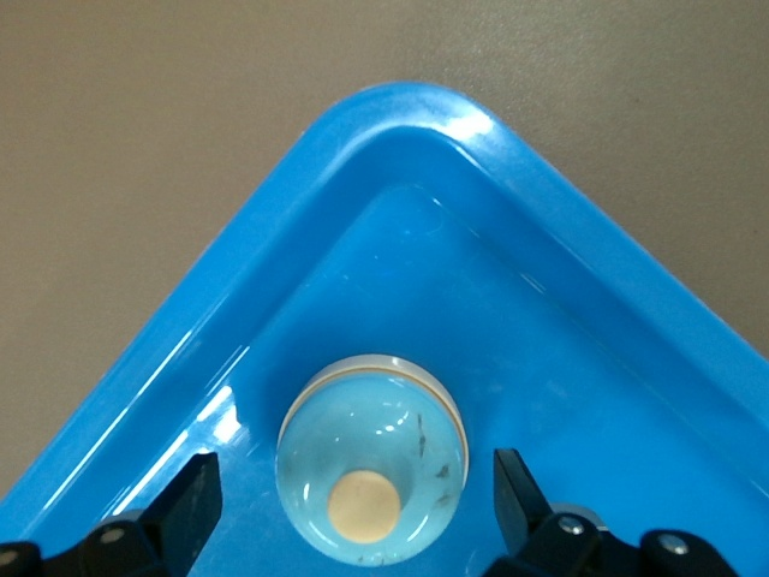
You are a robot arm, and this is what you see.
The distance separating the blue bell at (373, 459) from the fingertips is 3 cm.
